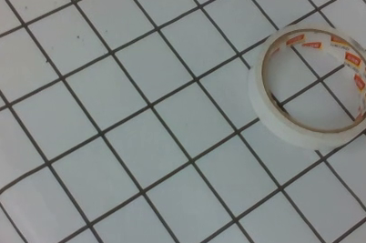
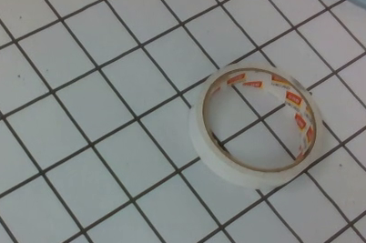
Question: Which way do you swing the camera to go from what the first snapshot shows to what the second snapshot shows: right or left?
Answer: right

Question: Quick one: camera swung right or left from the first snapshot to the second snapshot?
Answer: right

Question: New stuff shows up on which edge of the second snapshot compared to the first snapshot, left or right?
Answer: right

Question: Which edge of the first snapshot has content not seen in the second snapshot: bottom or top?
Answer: bottom

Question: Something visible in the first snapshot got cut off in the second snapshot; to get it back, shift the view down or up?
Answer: down

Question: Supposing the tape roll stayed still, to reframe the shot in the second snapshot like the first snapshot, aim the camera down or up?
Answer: down

